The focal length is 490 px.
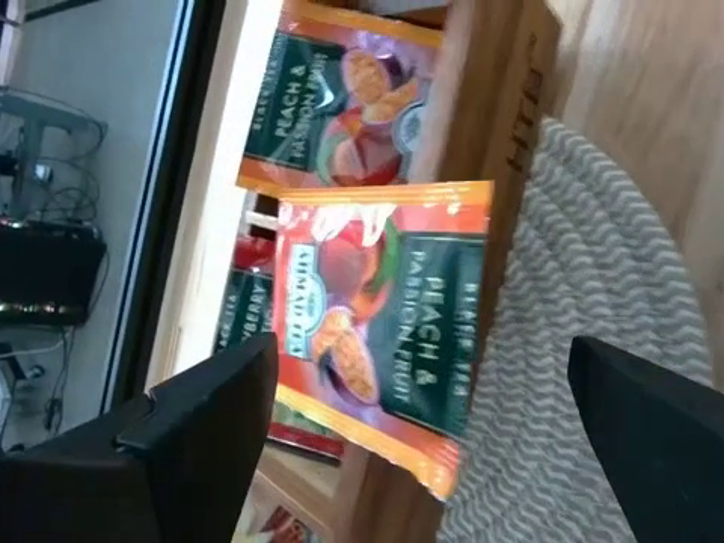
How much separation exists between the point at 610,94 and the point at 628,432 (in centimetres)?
10.9

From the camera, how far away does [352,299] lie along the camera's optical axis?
0.408 ft

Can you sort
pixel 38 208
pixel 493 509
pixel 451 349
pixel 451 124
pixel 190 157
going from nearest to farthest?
pixel 451 349, pixel 451 124, pixel 493 509, pixel 190 157, pixel 38 208

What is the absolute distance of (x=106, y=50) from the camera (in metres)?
2.741

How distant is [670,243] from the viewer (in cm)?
12.6

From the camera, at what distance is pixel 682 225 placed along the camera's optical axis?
130 millimetres

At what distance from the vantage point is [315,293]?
0.442ft

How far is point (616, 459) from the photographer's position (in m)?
0.087

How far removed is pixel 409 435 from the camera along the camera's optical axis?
111mm

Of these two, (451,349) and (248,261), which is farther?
(248,261)

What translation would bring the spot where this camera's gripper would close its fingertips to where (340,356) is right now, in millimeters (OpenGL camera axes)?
(-22, -2, -18)

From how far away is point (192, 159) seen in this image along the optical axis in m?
0.313

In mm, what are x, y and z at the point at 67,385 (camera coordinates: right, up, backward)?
(-1577, -611, -2685)

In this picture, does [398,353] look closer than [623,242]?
Yes

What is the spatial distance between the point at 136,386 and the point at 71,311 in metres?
2.597

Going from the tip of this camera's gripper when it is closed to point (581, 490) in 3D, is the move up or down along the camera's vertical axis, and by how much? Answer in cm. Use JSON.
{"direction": "down", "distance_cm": 4.3}

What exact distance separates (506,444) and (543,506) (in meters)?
0.020

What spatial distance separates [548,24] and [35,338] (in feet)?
10.796

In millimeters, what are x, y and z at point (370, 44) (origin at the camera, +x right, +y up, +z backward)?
(3, 73, -156)

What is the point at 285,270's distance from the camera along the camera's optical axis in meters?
0.146

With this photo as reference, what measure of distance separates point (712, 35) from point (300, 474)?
6.90 inches

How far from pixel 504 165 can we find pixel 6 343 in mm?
3391

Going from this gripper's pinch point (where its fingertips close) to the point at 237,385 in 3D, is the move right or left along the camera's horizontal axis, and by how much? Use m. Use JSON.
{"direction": "left", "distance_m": 0.037}

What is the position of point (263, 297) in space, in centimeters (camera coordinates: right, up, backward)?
(-3.3, -0.9, -16.7)

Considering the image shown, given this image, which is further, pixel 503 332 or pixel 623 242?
pixel 503 332

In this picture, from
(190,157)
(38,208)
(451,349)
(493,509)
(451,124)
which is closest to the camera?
(451,349)

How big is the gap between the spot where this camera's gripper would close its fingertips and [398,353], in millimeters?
9
